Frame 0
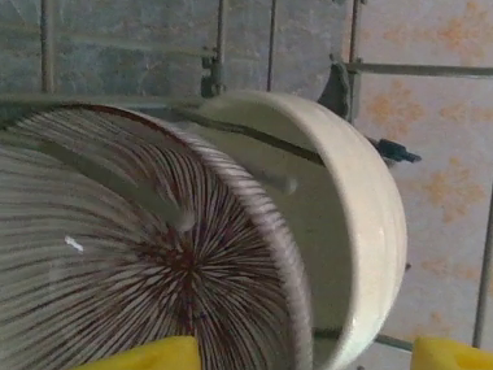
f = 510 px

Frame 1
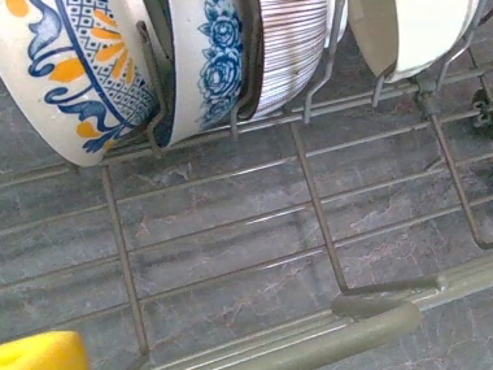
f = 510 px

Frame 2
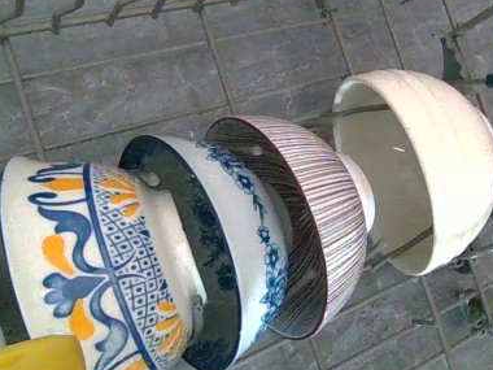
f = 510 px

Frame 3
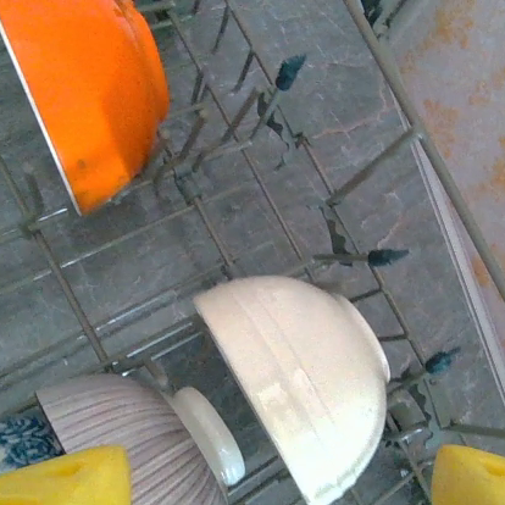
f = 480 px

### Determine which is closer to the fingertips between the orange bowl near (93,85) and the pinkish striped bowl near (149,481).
closer: the pinkish striped bowl

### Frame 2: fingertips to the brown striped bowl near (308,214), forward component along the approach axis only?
4.4 inches or so.

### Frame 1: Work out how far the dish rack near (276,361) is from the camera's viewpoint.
Somewhere near 3.8 inches.

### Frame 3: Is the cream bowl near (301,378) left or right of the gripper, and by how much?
Something like 0.3 inches right.

